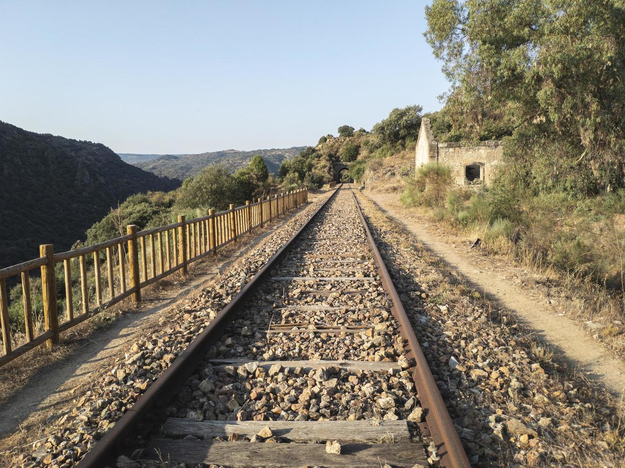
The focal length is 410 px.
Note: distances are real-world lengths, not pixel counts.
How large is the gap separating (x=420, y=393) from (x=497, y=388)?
73cm

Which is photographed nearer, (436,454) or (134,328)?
(436,454)

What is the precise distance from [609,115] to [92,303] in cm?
1439

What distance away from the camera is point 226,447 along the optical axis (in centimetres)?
267

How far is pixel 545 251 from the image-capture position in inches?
399

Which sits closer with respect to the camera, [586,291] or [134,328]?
[134,328]

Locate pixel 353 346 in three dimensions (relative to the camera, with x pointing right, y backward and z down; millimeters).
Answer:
(419, -4227, 1165)

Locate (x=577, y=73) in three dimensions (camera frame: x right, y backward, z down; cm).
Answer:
(750, -1162, -454)

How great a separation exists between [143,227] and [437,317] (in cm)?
2798

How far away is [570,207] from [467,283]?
941cm

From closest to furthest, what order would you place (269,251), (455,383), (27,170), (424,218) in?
(455,383)
(269,251)
(424,218)
(27,170)

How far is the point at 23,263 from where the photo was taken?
14.6 feet

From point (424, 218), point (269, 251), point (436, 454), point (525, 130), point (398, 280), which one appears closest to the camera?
point (436, 454)

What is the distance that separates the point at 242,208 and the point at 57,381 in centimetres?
977

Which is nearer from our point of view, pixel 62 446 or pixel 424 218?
pixel 62 446

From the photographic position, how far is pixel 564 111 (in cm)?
1232

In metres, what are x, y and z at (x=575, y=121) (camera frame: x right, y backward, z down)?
(8.40, -13.08, -3.60)

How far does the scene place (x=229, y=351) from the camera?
13.8 feet

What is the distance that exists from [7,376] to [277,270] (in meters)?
4.52

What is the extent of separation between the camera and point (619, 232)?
33.7ft

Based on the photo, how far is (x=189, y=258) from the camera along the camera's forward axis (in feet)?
30.1

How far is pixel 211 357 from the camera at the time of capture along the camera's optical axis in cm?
409

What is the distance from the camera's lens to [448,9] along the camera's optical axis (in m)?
14.0
